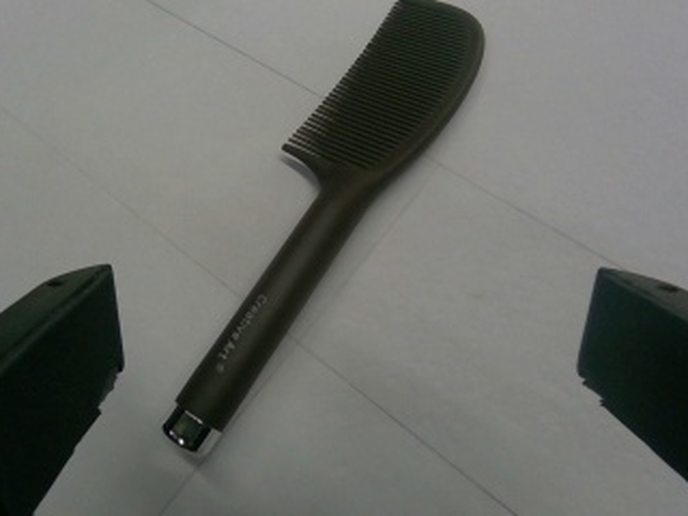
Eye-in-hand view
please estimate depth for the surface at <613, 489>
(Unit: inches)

6.0 inches

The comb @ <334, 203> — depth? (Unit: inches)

6.9 inches

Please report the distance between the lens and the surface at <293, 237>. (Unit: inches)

6.7 inches

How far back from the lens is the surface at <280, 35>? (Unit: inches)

8.9 inches

